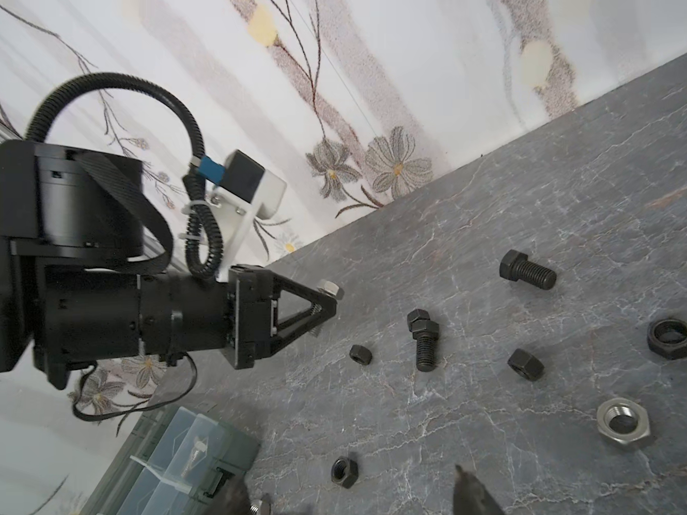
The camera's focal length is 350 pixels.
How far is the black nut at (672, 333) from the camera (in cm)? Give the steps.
Real size ≈ 2.4 cm
Opposite edges: (672, 318), (672, 359)
Size in pixels = 359 - 318 = 41 px
Distance from the camera = focal length · real size / size in pixels = 350 · 2.4 / 41 = 20.5 cm
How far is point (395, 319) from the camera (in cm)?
38.0
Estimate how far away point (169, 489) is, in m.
0.388
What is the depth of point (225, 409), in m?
0.501
